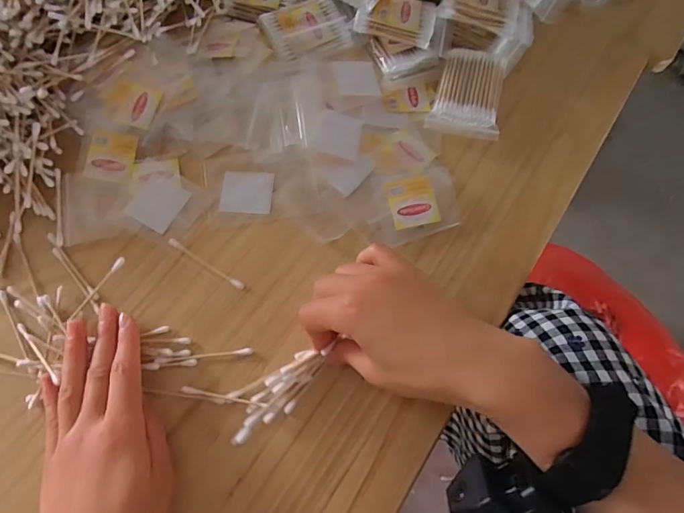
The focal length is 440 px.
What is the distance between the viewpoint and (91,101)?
1.208ft

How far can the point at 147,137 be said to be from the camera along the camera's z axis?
1.198 ft

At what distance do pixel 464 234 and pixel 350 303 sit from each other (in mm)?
149

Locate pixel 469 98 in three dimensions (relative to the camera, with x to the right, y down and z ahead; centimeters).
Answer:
(11.4, -14.2, 39.5)

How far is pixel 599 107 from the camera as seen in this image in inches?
16.48

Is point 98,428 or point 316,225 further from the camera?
point 316,225

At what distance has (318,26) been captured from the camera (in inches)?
16.09

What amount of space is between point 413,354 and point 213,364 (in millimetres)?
150

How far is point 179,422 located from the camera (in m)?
0.29

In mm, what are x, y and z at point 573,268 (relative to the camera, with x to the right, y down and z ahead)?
(329, 17, 626)

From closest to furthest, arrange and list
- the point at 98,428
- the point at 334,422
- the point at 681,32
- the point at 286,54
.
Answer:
the point at 98,428, the point at 334,422, the point at 286,54, the point at 681,32

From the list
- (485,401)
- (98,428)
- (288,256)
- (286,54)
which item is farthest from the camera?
(286,54)

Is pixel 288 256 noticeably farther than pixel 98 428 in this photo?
Yes

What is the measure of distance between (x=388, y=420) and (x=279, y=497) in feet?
0.29

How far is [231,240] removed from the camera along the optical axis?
1.139 ft

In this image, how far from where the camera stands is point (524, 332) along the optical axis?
31.6cm

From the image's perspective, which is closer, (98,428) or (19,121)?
(98,428)

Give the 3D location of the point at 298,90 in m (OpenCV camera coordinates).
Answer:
(-0.038, -0.145, 0.385)

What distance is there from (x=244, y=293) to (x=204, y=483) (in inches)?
5.06

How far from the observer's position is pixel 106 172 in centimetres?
35.3

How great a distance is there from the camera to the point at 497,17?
0.41 m

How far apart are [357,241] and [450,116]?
14.8 centimetres

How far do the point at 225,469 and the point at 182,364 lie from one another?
0.07 m
